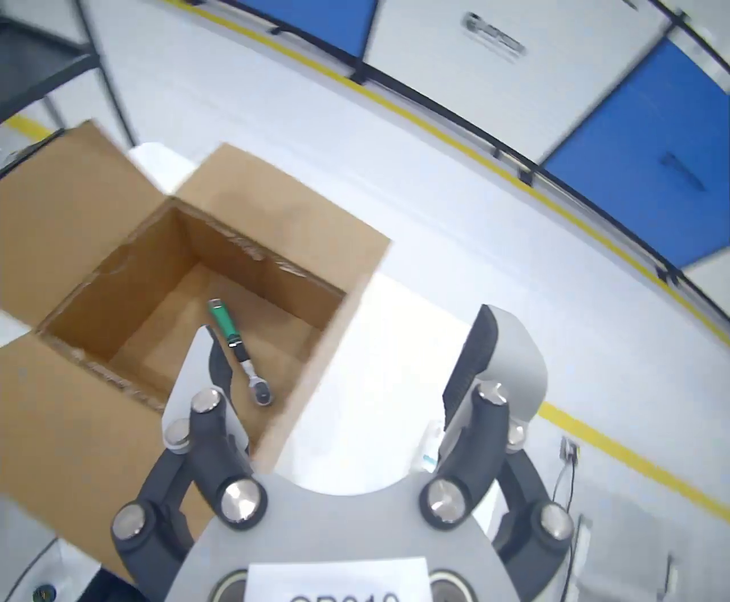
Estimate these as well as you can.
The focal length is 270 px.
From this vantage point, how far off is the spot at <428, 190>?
Depth: 167 cm.
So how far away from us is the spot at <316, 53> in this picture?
That's 199 cm.
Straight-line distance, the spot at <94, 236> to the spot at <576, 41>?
The distance is about 235 cm.
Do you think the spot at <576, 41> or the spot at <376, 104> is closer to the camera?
Going with the spot at <576, 41>.
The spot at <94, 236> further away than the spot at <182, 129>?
No
